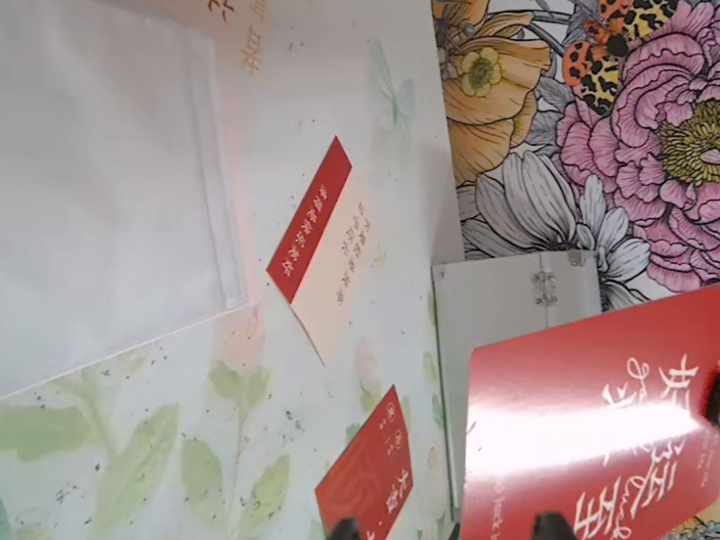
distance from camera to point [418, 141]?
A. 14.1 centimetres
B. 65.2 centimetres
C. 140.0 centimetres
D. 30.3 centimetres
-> B.
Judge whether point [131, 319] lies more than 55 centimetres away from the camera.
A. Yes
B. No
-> B.
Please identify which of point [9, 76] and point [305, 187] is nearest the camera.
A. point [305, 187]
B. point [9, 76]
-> B.
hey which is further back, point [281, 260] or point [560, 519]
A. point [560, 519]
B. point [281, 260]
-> B.
